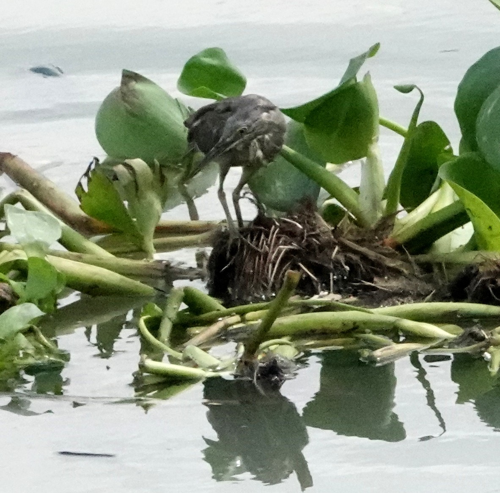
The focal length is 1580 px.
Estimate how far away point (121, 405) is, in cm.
236.4
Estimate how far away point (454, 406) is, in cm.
234.4
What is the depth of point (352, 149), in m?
2.986
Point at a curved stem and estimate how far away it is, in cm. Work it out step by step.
Location: (402, 160)
Opposite edges: (388, 215), (419, 88)
Size in the image = √((419 - 388)² + (215 - 88)²) = 131 px
Physical size ≈ 24.2 cm
Distance = focal length · physical size / size in the image = 1580 · 24.2 / 131 = 291.9 cm
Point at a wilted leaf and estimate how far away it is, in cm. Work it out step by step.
Location: (142, 197)
Opposite edges: (136, 159), (152, 254)
Size in the image = √((152 - 136)² + (254 - 159)²) = 96 px
Physical size ≈ 18.5 cm
Distance = focal length · physical size / size in the image = 1580 · 18.5 / 96 = 304.5 cm
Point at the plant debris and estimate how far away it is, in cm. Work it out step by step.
Location: (308, 257)
Opposite edges: (210, 257), (414, 267)
Size in the image = √((414 - 210)² + (267 - 257)²) = 204 px
Physical size ≈ 36.7 cm
Distance = focal length · physical size / size in the image = 1580 · 36.7 / 204 = 284.2 cm
